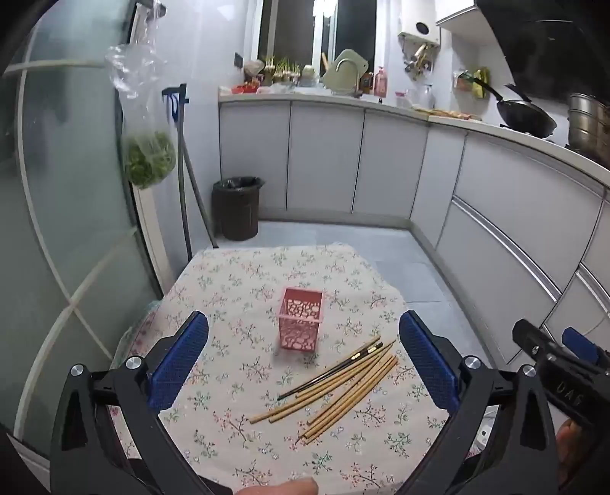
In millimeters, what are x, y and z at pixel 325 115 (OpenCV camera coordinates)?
(111, -728, 1132)

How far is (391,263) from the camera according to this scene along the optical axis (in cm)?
117.3

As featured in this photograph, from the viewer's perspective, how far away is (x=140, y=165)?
30.7 cm

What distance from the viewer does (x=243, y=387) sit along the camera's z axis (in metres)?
0.348

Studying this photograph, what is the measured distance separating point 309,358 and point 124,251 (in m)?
0.454

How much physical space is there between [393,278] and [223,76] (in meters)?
1.451

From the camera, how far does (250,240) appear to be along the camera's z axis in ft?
4.243

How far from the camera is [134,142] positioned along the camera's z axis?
0.281 m

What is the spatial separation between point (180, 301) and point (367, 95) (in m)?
1.815

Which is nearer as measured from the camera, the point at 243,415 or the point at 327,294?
the point at 243,415

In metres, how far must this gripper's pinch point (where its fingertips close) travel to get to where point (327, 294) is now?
0.437

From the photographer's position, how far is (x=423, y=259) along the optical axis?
1.225 m

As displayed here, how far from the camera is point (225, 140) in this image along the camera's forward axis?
1199 mm

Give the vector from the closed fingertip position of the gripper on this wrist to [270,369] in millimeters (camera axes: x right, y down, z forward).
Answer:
(-62, 187, 257)

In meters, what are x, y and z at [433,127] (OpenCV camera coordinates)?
(0.742, -0.705, 1.079)

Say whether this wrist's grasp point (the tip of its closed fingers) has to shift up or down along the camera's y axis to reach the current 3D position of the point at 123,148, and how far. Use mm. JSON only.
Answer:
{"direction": "up", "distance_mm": 209}

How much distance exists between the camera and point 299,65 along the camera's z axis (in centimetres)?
145.8

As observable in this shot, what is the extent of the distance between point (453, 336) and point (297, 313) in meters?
0.707

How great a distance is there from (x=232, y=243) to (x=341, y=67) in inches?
53.28

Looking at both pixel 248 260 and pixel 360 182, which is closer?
pixel 248 260

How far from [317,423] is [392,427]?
0.129 meters

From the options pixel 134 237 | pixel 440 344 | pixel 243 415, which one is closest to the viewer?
pixel 440 344

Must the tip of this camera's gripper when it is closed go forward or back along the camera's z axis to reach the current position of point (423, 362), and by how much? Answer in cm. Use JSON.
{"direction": "back", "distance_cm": 4.8}

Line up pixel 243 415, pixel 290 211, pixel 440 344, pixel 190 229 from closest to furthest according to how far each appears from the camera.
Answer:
pixel 440 344
pixel 243 415
pixel 190 229
pixel 290 211

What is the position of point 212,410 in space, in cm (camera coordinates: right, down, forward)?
(-15.3, 26.8, 30.0)

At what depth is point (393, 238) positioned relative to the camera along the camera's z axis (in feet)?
4.637

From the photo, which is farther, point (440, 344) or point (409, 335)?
point (409, 335)
